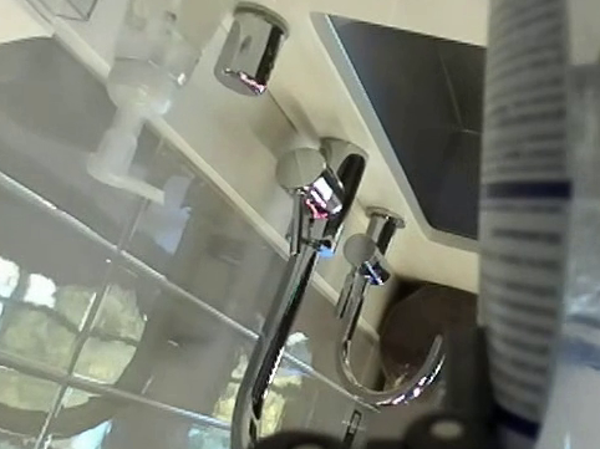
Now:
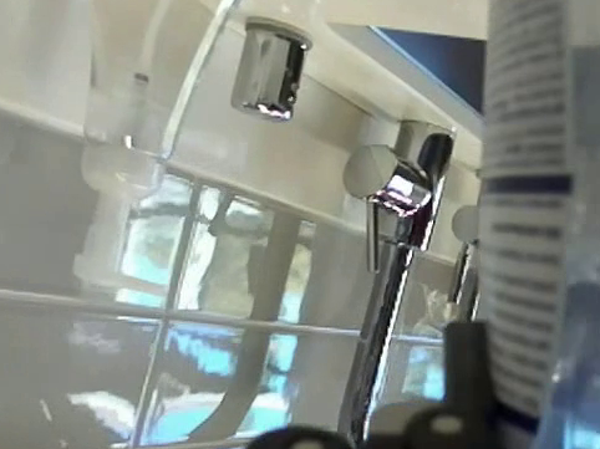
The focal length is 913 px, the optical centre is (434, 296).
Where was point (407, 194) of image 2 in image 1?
[326, 199]
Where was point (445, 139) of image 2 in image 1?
[360, 160]
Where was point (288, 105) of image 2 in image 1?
[263, 80]
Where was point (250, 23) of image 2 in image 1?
[241, 6]
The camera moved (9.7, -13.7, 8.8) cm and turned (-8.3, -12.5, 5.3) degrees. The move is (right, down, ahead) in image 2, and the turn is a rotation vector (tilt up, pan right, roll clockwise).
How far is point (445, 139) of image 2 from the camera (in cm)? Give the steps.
Same point in image 1: (360, 160)
Lens distortion: small
Without the rotation = (360, 160) rotated by (8.3, 12.5, -5.3) degrees = (542, 18)
Disparity in y = 18 − 139 = -121 px
Pixels from centre = 18 − 296 = -278 px
Depth = (focal length × move down − pixels from centre × move ahead) / disparity = (913 × (-13.7) − (-278) × 8.8) / (-121) = (-12508.1 − (-2446.4)) / (-121) = -10061.7 / (-121) = 83.2 cm
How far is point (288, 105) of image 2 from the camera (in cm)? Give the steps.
Same point in image 1: (263, 80)
Lens distortion: small
Without the rotation = (263, 80) rotated by (8.3, 12.5, -5.3) degrees = (435, -52)
Disparity in y = -52 − 105 = -157 px
Pixels from centre = -52 − 296 = -348 px
Depth = (focal length × move down − pixels from centre × move ahead) / disparity = (913 × (-13.7) − (-348) × 8.8) / (-157) = (-12508.1 − (-3062.4)) / (-157) = -9445.7 / (-157) = 60.2 cm
